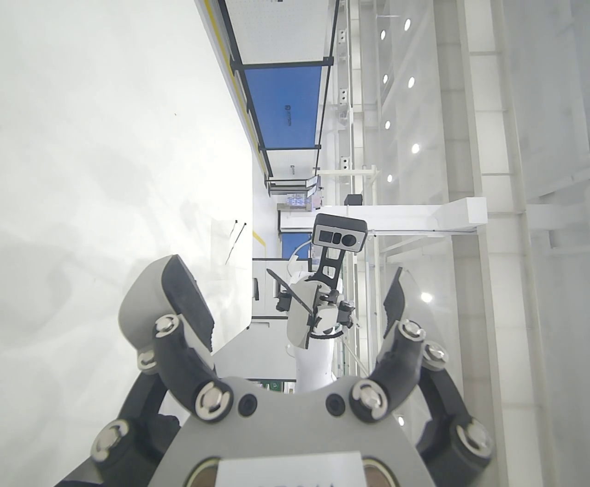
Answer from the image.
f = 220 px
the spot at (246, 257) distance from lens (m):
0.7
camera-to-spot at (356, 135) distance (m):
4.6
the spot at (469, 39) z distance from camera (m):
2.7
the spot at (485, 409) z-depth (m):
2.5
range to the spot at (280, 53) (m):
2.0
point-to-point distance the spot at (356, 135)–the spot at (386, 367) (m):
5.5
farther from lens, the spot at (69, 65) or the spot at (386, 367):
spot at (69, 65)
